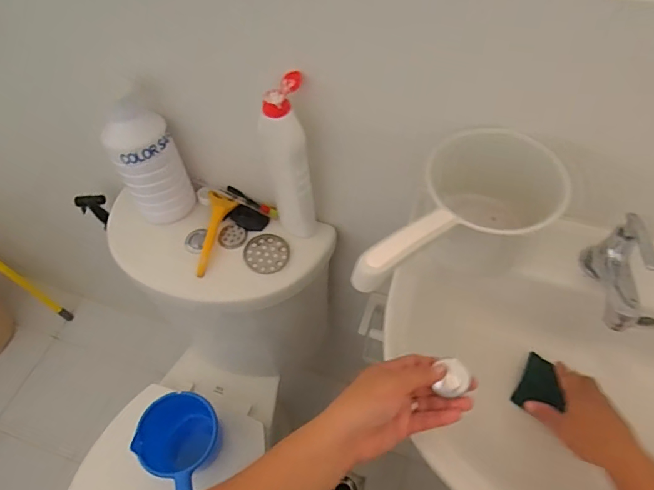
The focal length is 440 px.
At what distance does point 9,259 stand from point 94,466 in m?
0.823

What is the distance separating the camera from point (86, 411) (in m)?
1.431

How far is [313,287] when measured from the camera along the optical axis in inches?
38.81

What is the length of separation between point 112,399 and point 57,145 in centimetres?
83.0

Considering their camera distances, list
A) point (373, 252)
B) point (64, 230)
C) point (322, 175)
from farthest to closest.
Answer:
point (64, 230), point (322, 175), point (373, 252)

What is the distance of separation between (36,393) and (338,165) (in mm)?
1348

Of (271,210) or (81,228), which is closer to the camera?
(271,210)

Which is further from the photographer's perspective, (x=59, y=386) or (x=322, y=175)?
(x=59, y=386)

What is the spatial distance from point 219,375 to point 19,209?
80.4 centimetres

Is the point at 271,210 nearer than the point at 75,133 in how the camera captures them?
Yes

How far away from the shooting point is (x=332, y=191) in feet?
2.288

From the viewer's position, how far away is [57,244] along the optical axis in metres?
1.434

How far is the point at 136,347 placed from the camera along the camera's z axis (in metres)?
1.547

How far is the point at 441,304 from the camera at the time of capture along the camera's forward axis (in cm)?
55.1

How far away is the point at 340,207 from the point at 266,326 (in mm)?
398

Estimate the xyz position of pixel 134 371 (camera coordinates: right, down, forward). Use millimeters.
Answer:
(-655, 432, 1512)

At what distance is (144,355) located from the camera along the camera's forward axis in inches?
60.62

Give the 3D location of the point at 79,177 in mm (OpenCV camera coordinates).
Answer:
(-751, -206, 1343)

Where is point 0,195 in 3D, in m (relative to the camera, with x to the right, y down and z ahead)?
(-0.885, -0.135, 1.200)

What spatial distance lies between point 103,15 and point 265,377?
0.900 metres

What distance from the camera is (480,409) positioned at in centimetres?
55.8

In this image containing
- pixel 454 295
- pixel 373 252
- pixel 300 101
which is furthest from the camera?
pixel 300 101

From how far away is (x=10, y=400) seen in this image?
1.390 m
